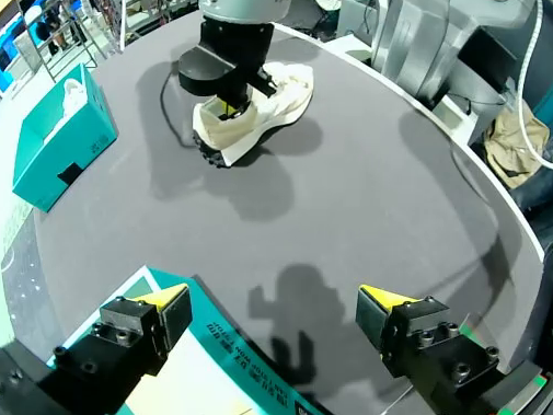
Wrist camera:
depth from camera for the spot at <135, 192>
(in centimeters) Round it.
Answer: 40 cm
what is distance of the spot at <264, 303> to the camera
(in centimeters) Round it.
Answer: 32 cm
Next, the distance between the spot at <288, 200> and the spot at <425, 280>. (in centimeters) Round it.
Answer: 28 cm
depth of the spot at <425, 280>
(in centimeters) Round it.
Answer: 32 cm
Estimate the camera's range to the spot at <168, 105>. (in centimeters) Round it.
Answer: 48 cm
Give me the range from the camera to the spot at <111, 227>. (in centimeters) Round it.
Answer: 37 cm
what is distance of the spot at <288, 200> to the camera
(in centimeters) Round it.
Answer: 38 cm
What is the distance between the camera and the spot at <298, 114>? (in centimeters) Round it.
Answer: 44 cm
